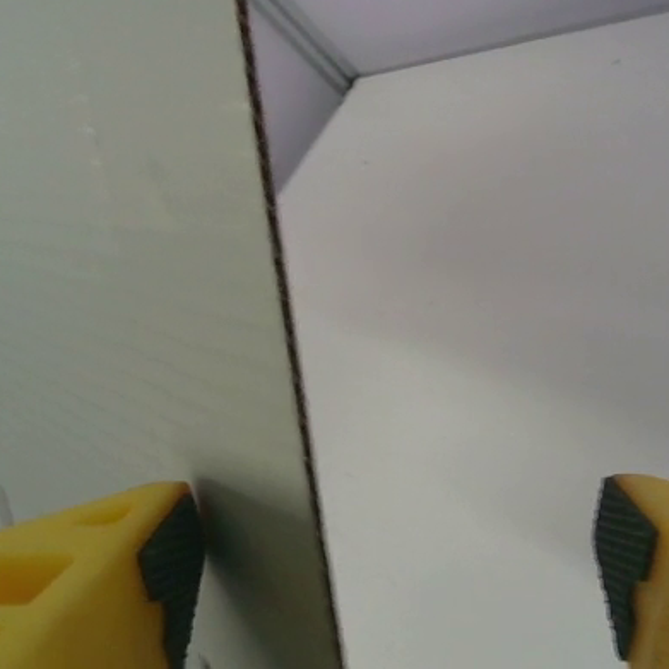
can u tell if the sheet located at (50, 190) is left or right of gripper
left
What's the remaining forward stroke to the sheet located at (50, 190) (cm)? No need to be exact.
4
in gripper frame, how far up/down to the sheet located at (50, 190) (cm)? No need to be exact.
3 up
